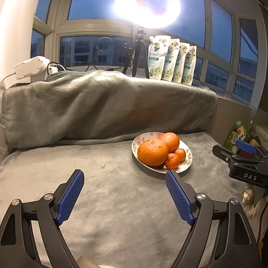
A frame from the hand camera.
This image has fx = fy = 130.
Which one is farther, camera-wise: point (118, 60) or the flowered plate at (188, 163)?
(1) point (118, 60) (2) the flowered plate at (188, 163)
1
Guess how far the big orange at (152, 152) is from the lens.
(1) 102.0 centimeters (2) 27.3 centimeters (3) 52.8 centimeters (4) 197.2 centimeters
2
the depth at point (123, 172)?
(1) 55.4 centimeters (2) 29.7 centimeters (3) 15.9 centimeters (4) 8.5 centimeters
2
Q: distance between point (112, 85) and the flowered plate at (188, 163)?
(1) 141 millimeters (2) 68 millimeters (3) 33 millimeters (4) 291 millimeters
4
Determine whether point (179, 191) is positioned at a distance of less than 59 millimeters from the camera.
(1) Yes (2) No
2
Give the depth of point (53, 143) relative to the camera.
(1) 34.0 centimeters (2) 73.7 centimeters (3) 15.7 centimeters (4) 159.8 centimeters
1
